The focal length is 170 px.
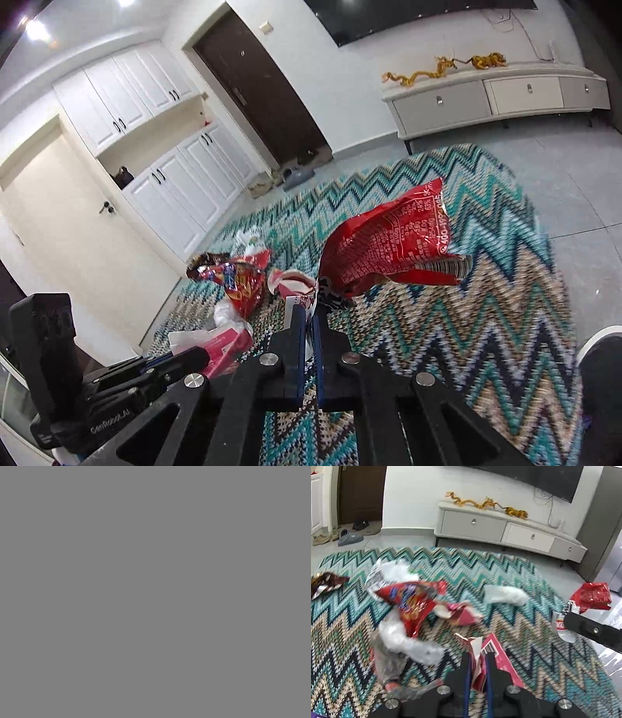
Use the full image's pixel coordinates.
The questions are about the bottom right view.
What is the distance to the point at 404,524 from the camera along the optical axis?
163.4 cm

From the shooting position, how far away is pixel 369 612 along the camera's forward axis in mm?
226

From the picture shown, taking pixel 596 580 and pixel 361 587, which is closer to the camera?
pixel 361 587

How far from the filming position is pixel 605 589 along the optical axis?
16.2cm

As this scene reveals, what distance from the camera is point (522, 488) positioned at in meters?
1.502

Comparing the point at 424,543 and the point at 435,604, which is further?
the point at 424,543

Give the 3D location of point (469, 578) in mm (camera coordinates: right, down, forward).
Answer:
(6, -26, 336)

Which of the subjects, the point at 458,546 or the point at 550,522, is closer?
the point at 458,546

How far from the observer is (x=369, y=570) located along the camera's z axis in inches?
12.07

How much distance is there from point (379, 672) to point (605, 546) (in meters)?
2.257

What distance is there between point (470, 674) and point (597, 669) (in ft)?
0.876

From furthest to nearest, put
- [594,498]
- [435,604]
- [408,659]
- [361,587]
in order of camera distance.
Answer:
[594,498] > [361,587] > [435,604] > [408,659]

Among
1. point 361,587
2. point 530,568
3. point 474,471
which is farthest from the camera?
point 474,471

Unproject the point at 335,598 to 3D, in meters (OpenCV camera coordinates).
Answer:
(-0.232, 0.002, 0.232)

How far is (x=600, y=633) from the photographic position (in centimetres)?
12.0

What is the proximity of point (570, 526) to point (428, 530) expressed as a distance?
5.860 feet

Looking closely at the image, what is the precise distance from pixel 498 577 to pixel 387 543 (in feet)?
4.918

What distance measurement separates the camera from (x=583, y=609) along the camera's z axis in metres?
0.170

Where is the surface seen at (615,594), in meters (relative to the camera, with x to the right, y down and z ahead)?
(2.234, -0.050, 1.828)

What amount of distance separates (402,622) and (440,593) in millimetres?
62

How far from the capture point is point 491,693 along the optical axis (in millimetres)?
73

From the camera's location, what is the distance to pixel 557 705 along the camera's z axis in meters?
0.055

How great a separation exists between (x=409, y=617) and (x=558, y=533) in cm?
195.7
